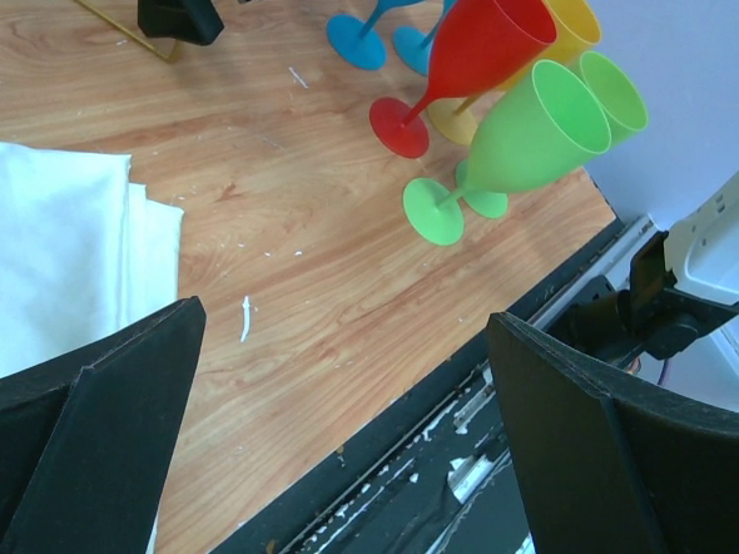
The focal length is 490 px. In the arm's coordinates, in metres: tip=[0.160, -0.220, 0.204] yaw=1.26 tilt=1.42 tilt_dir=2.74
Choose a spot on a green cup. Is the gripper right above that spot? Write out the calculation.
Green cup: at (623, 105)
Where the gripper would land: (192, 424)
Gap right in the picture ≈ 0.294 m
Gap up in the picture ≈ 0.278 m
Picture right, in the arm's axes = (cos(yaw), sin(yaw)) = (cos(1.26), sin(1.26)) = (0.306, 0.952)
Picture up, in the arm's axes = (-sin(yaw), cos(yaw)) = (-0.952, 0.306)
Move = gap right × picture right + gap up × picture up = 0.294 × (0.306, 0.952) + 0.278 × (-0.952, 0.306) = (-0.175, 0.365) m
Target = tip + move = (0.160, -0.220) + (-0.175, 0.365) = (-0.015, 0.145) m
Distance to move = √((-0.175)² + 0.365²) = 0.405 m
Lined up (within 0.02 m)? 0.405 ≥ 0.02, so no
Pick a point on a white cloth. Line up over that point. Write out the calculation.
White cloth: at (58, 253)
Where the gripper would land: (192, 424)
Gap right in the picture ≈ -0.097 m
Gap up in the picture ≈ 0.080 m
Picture right, in the arm's axes = (cos(yaw), sin(yaw)) = (cos(1.26), sin(1.26)) = (0.306, 0.952)
Picture up, in the arm's axes = (-sin(yaw), cos(yaw)) = (-0.952, 0.306)
Move = gap right × picture right + gap up × picture up = -0.097 × (0.306, 0.952) + 0.080 × (-0.952, 0.306) = (-0.106, -0.068) m
Target = tip + move = (0.160, -0.220) + (-0.106, -0.068) = (0.054, -0.288) m
Distance to move = √((-0.106)² + (-0.068)²) = 0.126 m
Already lined up (within 0.02 m)? 0.126 ≥ 0.02, so no
